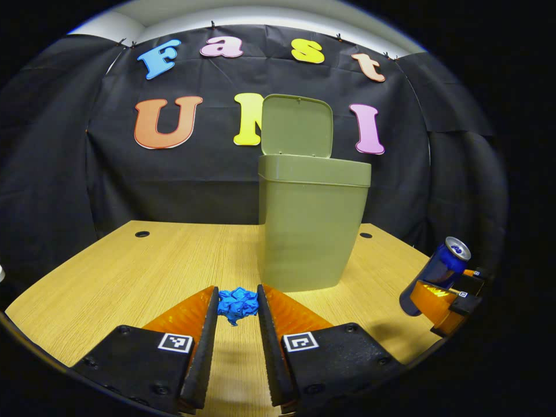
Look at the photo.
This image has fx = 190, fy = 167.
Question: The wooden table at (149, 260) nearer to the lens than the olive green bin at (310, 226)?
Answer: no

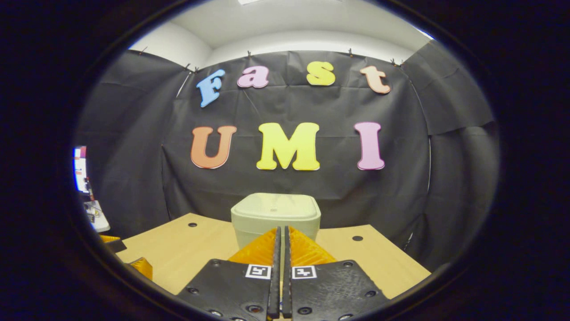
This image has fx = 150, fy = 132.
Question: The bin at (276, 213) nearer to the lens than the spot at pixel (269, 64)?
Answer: yes

